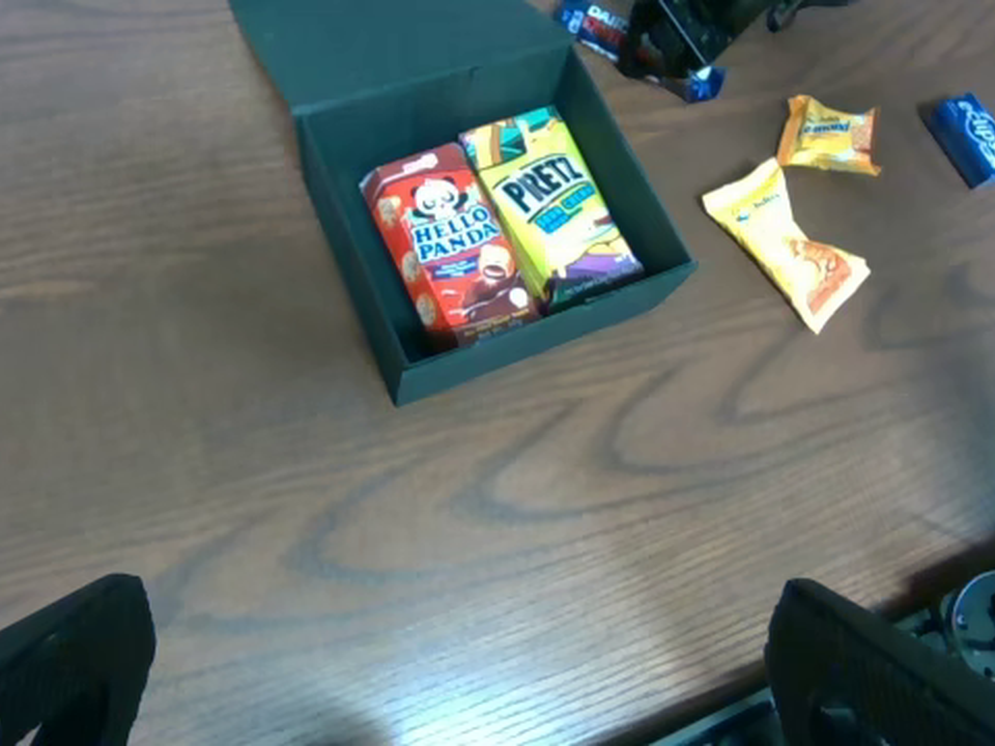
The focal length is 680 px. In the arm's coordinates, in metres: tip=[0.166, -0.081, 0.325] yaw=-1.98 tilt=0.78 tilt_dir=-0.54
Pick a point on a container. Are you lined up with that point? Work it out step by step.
Container: at (544, 332)
Going straight down, the gripper lands at: (381, 597)
Error right in the image ≈ 0.091 m
Error up in the image ≈ 0.157 m
Image right, in the arm's axes = (cos(yaw), sin(yaw)) = (cos(-1.98), sin(-1.98)) = (-0.398, -0.917)
Image up, in the arm's axes = (-sin(yaw), cos(yaw)) = (0.917, -0.398)
Move = error right × image right + error up × image up = 0.091 × (-0.398, -0.917) + 0.157 × (0.917, -0.398) = (0.108, -0.146) m
New position = tip + move = (0.166, -0.081) + (0.108, -0.146) = (0.274, -0.227) m
Length of the move = √(0.108² + (-0.146)²) = 0.182 m
Lined up (within 0.02 m)? 0.182 ≥ 0.02, so no
